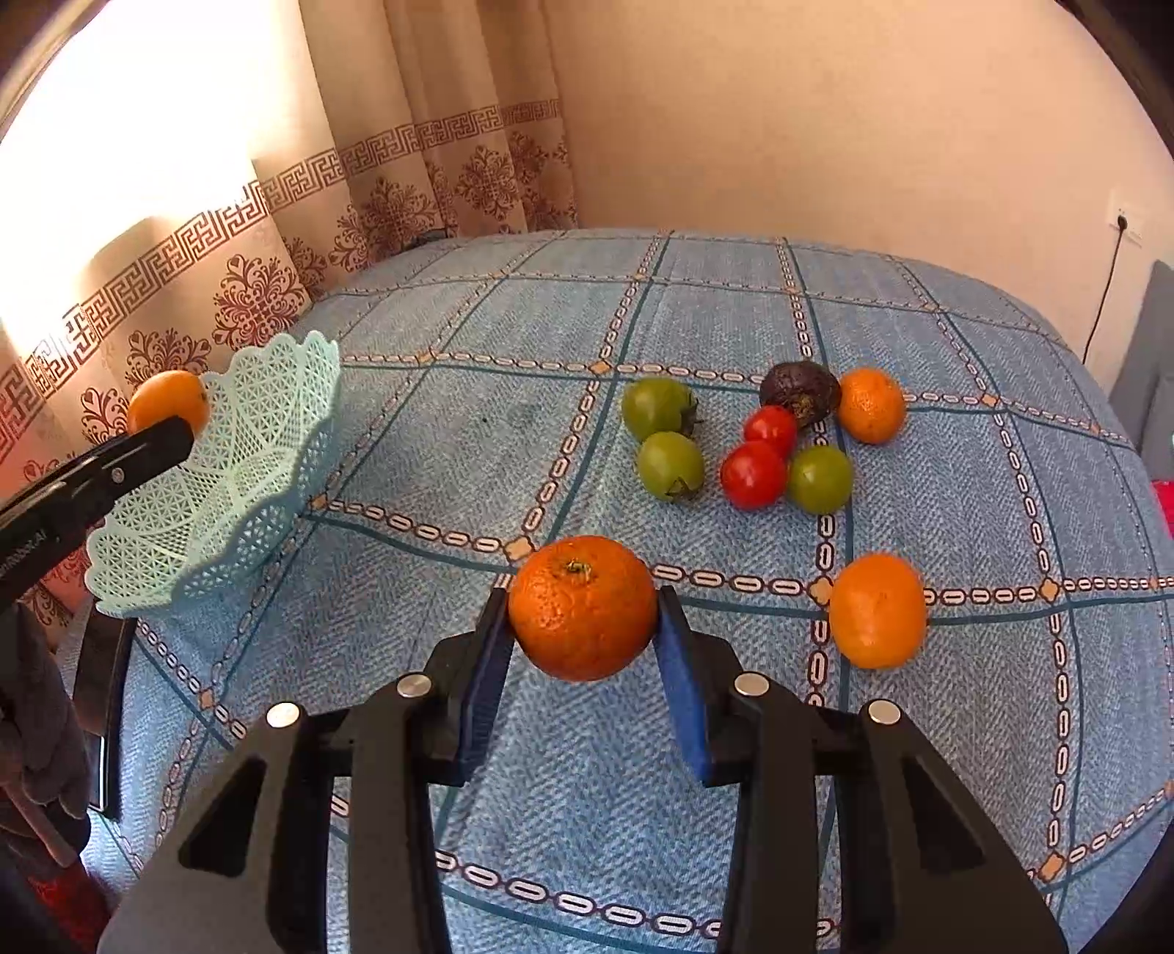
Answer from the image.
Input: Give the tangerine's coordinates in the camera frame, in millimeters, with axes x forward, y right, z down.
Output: (99, 0, 27)
